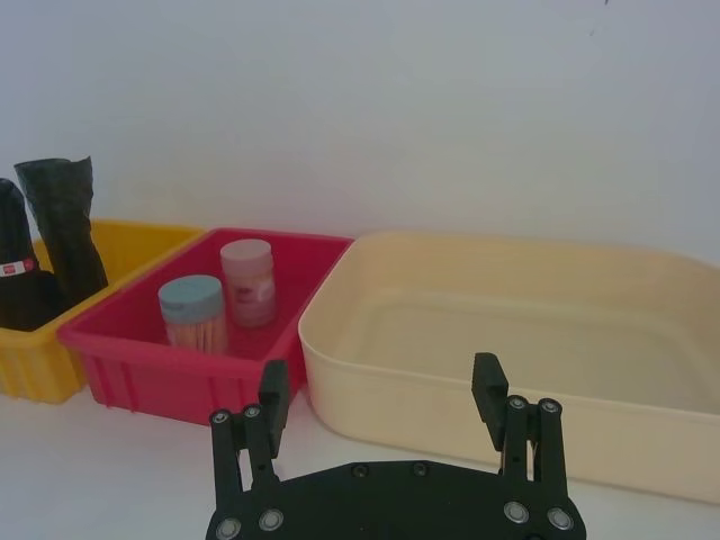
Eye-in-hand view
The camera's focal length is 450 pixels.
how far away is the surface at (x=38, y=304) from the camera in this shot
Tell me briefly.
Relative to the camera, the surface at (x=38, y=304) sits at a depth of 403 millimeters.
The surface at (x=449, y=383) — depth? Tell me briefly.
Relative to the camera, the surface at (x=449, y=383) sits at a depth of 266 millimeters.
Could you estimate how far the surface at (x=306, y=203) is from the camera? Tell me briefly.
In this image, the depth of the surface at (x=306, y=203) is roughly 551 millimeters.
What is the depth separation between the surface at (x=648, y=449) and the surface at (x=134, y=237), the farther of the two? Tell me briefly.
The extra depth of the surface at (x=134, y=237) over the surface at (x=648, y=449) is 287 millimeters.
